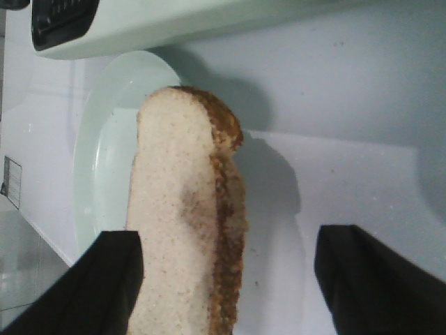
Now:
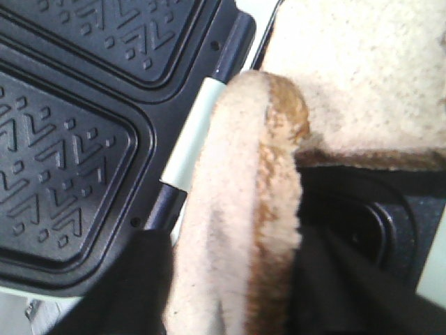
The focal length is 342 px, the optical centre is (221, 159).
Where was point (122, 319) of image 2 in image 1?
on the gripper
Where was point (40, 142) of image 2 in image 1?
out of view
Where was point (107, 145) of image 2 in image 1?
out of view
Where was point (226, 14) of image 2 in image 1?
out of view
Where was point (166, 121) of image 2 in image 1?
out of view
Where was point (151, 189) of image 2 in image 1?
out of view
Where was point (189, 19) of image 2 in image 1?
out of view
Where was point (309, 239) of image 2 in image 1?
on the gripper
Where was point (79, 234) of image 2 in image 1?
out of view
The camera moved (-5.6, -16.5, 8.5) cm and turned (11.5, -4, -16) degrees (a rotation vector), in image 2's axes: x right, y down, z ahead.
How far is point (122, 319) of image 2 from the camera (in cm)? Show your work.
Match in image 1: it moves with the camera, so can't triangulate
Depth by eye: about 7.4 cm
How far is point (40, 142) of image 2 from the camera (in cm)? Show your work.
Match in image 1: out of view, so can't triangulate
Depth by eye: about 19.4 cm
